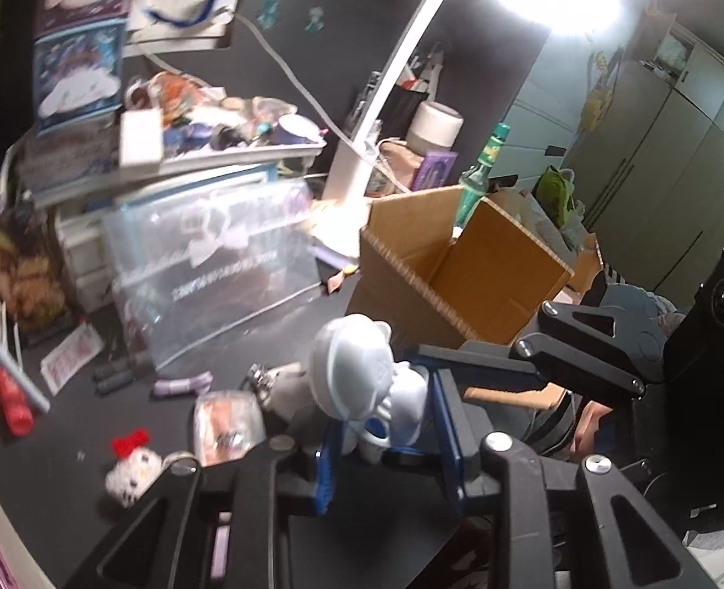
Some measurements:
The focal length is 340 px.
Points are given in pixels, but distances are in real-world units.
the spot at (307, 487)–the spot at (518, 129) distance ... 1109 mm
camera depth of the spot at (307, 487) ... 75 mm
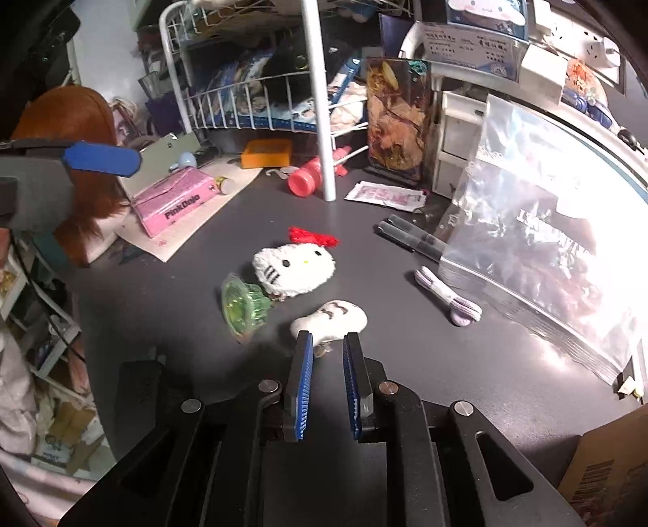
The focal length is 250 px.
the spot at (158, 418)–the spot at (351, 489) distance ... 112 mm
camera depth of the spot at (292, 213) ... 261 mm
